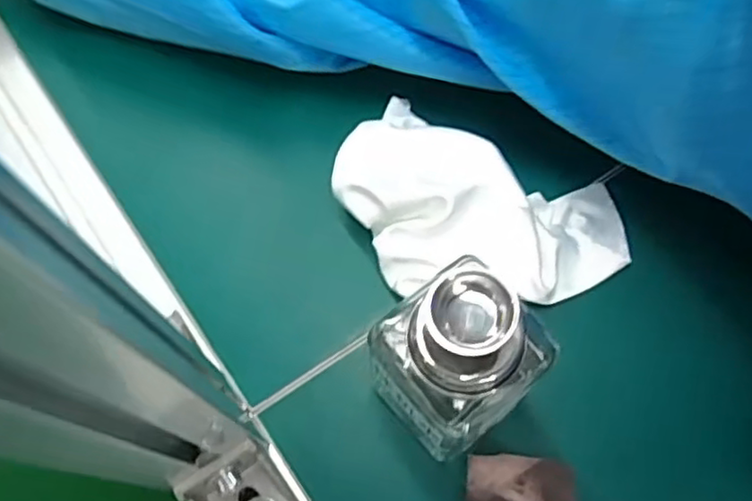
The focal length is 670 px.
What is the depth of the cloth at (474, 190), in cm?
31.6
